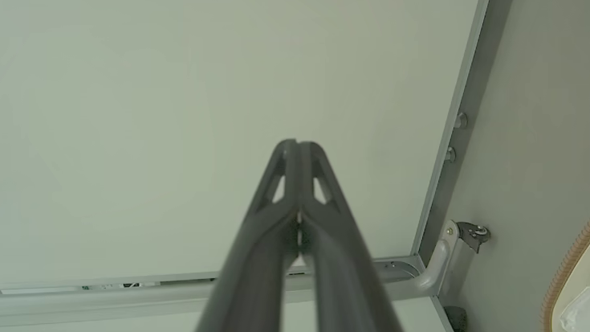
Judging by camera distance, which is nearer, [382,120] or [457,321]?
[382,120]

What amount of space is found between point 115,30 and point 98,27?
0.028 m

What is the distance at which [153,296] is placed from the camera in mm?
912

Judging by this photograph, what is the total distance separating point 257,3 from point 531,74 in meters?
0.489

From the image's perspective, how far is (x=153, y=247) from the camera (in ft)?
3.072

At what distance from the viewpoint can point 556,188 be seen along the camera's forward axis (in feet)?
2.129

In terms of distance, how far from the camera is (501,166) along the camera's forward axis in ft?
2.576

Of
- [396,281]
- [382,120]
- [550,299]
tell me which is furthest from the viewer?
[396,281]

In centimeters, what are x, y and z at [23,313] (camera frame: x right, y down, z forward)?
(-58.2, 31.5, 86.0)

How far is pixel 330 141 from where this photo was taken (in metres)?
0.821

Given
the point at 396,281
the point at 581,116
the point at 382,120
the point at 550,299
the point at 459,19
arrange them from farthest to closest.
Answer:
the point at 396,281, the point at 382,120, the point at 459,19, the point at 581,116, the point at 550,299

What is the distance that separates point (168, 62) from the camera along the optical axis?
2.211ft

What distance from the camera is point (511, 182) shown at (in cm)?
76.1

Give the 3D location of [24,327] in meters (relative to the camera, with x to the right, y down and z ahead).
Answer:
(-0.559, 0.333, 0.830)

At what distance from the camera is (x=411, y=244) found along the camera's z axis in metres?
1.048

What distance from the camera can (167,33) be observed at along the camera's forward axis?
2.114ft

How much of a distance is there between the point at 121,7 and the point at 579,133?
737 mm

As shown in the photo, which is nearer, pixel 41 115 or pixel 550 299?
pixel 550 299

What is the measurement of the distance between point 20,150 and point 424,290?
89.9 cm

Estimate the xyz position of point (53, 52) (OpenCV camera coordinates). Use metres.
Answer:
(-0.408, -0.190, 0.635)

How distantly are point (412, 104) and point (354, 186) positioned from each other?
0.228 m

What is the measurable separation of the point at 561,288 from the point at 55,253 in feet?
3.193

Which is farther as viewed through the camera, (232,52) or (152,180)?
(152,180)
